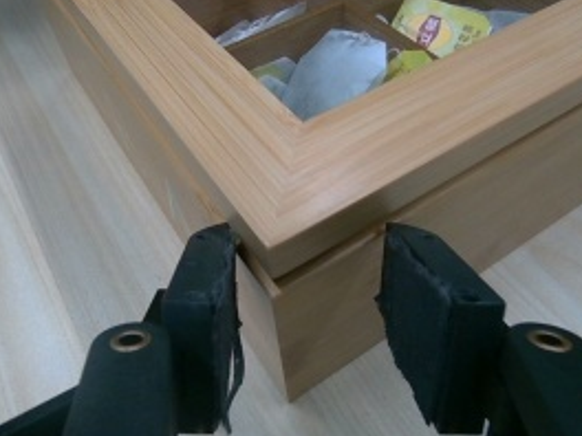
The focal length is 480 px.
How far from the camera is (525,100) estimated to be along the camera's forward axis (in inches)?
3.74

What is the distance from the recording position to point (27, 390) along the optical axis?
0.162m

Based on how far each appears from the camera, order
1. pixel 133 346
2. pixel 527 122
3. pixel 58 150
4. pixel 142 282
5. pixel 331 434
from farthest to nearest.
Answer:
pixel 58 150
pixel 142 282
pixel 331 434
pixel 527 122
pixel 133 346

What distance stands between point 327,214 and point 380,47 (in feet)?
0.256

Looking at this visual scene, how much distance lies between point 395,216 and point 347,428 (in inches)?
3.48

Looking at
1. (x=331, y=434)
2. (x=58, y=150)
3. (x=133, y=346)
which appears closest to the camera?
(x=133, y=346)

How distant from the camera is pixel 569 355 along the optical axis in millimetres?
66

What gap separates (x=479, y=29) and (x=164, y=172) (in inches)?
4.72

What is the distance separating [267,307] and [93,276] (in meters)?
0.125

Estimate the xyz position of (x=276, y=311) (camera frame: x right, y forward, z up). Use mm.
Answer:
(-3, 89, -18)

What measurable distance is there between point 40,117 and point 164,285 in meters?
0.135

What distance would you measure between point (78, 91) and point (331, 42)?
0.573 ft

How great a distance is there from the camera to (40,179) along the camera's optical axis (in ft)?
0.737

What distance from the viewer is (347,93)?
0.136m

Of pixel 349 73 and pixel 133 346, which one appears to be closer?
pixel 133 346

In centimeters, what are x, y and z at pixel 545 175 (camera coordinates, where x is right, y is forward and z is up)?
(7.3, 14.1, 1.2)

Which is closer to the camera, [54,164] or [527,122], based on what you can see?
[527,122]

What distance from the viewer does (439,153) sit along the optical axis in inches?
3.45

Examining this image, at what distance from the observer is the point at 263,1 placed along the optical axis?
0.679 ft

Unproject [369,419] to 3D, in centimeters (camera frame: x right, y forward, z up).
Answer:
(2.5, 15.3, -6.5)

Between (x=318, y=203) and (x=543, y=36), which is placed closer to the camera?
(x=318, y=203)

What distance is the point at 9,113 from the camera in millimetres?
256

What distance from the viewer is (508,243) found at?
177 mm
